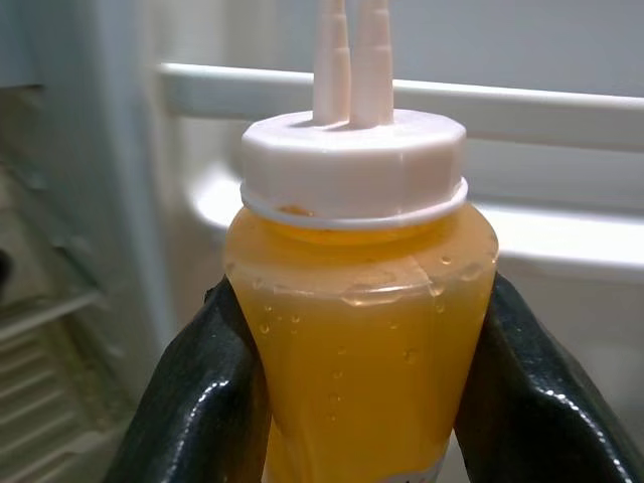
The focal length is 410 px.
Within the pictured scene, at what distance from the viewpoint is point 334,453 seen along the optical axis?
69 mm

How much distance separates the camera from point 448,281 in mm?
57

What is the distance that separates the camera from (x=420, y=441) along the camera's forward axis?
70 millimetres

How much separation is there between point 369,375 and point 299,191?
0.029m

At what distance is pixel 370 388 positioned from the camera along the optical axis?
6.1 centimetres

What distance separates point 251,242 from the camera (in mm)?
64

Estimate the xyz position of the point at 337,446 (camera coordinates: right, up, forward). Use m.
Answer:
(0.003, -0.035, 0.068)

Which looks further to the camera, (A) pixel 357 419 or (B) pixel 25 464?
(B) pixel 25 464

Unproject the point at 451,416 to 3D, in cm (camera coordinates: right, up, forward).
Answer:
(2.3, -3.1, 7.1)

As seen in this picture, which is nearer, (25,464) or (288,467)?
(288,467)

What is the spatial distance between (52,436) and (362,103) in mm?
507

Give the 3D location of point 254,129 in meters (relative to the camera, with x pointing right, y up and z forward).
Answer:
(-0.010, 0.017, 0.063)

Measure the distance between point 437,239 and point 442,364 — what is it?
0.063 feet

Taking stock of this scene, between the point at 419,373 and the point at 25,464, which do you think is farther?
the point at 25,464

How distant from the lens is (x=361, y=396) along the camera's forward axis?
6.2 centimetres

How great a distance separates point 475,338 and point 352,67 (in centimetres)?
4.6

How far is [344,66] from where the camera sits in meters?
0.061

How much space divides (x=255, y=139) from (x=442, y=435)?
0.060 meters

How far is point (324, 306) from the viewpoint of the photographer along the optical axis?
5.5 cm

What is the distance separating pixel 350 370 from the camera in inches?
2.34
